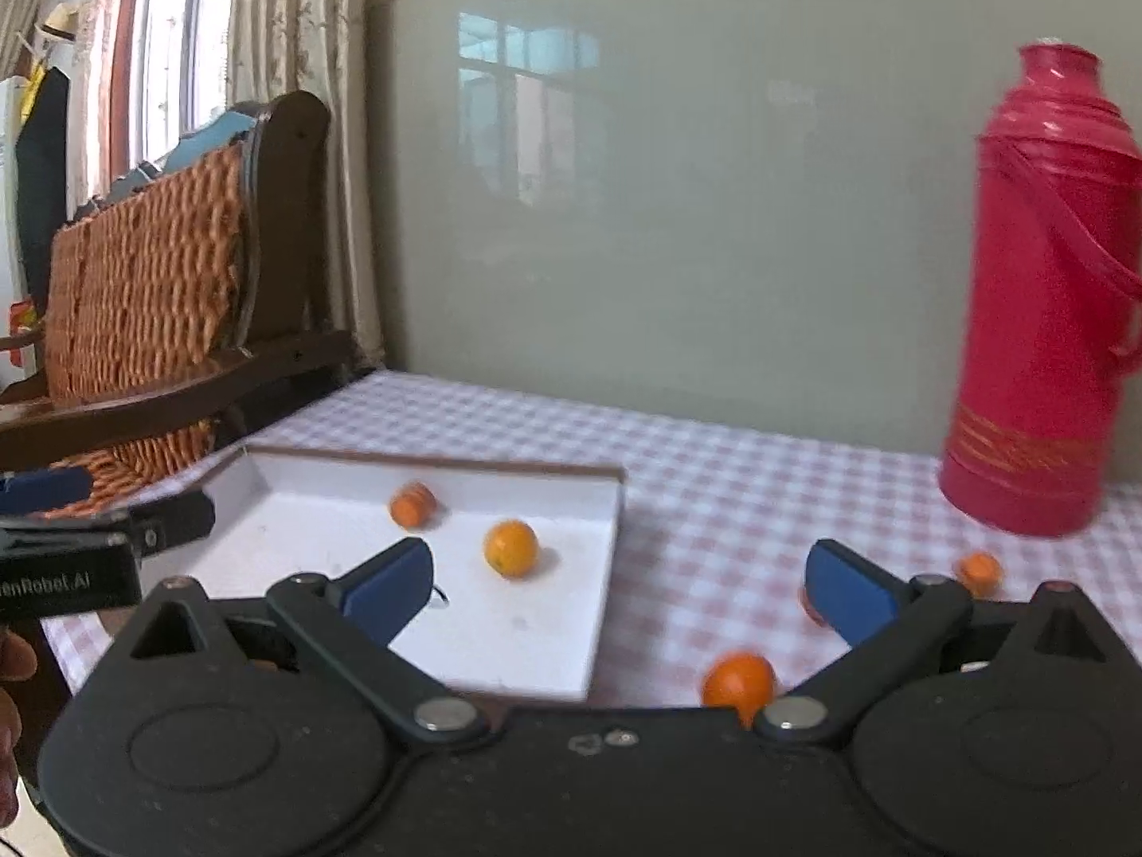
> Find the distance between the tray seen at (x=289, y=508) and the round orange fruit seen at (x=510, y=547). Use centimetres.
21.4
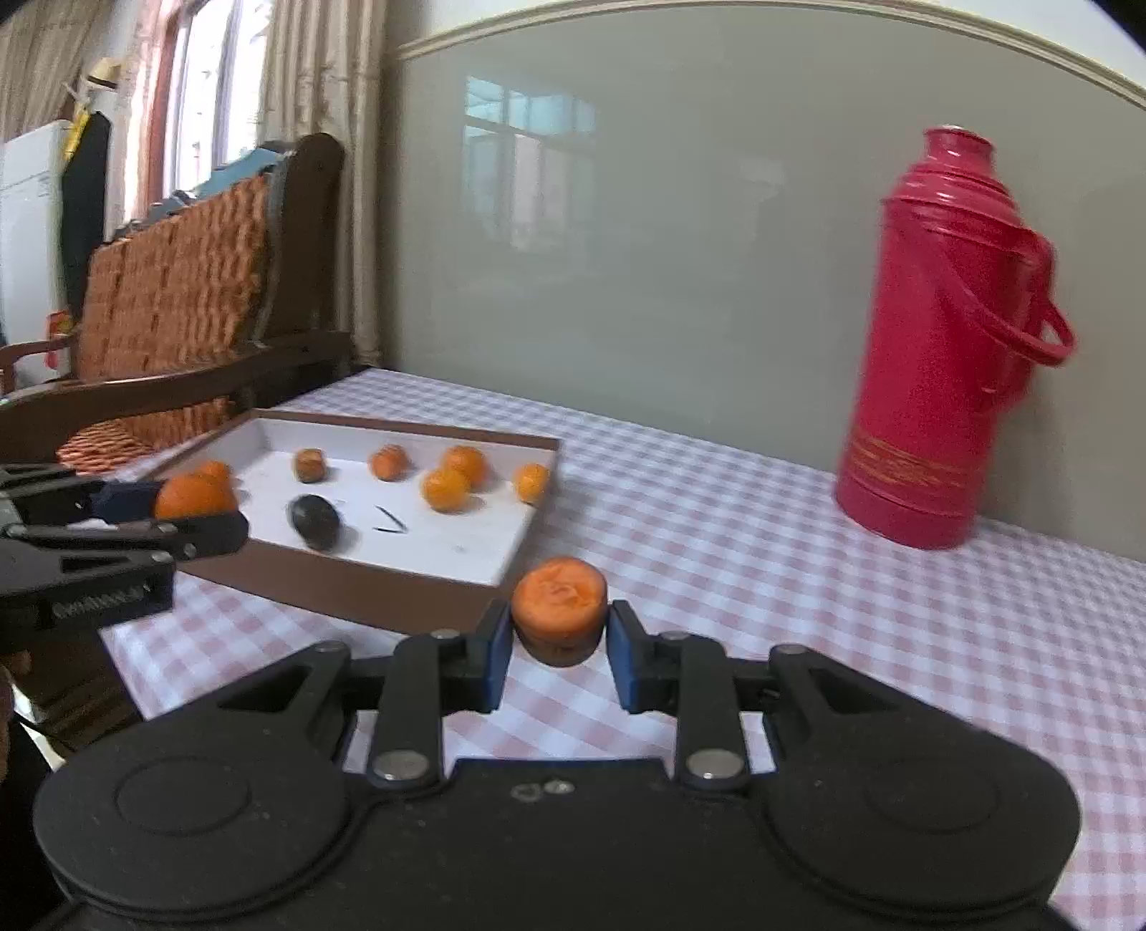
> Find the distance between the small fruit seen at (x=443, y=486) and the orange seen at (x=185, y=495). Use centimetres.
22.6
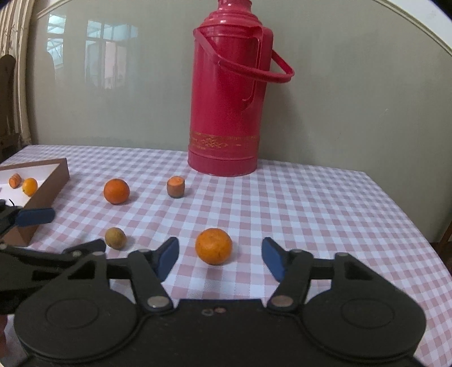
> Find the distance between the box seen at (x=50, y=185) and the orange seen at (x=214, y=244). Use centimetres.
30.0
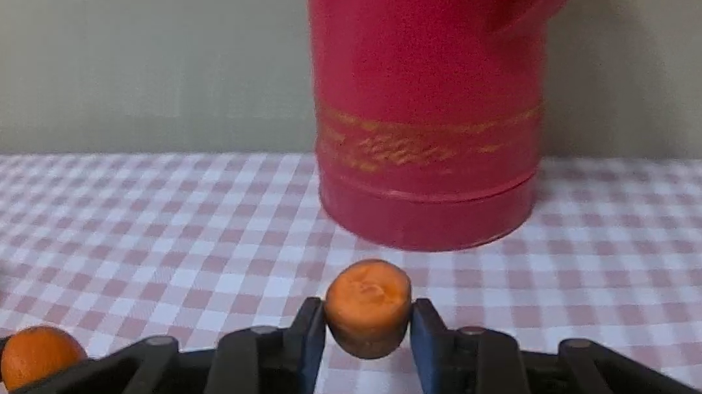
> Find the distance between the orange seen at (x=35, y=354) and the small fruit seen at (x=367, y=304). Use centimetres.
13.5
